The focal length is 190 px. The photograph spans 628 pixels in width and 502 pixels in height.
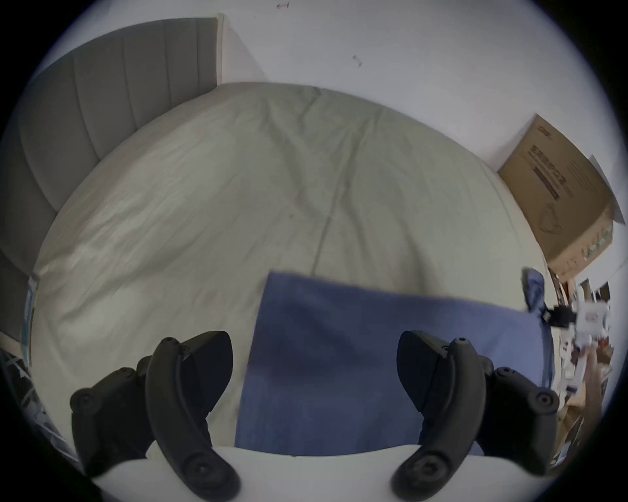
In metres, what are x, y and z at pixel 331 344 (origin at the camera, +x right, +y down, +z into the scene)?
(0.013, 0.068, 0.126)

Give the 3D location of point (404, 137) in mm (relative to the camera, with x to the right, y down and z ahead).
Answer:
(230, -293, 383)

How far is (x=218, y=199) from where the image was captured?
179 mm

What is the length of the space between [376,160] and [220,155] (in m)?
0.245

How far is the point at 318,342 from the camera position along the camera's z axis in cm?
12.5

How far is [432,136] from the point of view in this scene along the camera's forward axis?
1.598 feet

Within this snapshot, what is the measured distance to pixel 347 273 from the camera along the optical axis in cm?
15.9

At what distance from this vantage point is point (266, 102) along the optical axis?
36.8 centimetres

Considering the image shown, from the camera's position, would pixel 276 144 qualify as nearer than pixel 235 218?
No

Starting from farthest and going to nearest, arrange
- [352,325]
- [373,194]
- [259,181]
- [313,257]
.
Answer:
[373,194], [259,181], [313,257], [352,325]

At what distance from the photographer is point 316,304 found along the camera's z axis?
0.459 ft

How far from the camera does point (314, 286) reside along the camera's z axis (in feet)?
0.485

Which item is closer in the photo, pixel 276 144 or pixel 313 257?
pixel 313 257

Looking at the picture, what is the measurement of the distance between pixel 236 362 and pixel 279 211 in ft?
0.458

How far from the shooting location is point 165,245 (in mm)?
141

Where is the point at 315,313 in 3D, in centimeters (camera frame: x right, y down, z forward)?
(0.1, 4.7, 13.6)

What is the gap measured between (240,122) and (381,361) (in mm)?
419

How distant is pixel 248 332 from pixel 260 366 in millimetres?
26

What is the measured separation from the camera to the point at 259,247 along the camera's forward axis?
0.517ft

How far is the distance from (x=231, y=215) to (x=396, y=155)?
0.314 m

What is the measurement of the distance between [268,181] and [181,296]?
15.2 centimetres

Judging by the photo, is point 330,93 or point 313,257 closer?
point 313,257

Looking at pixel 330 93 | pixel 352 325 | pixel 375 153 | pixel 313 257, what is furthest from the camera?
pixel 330 93
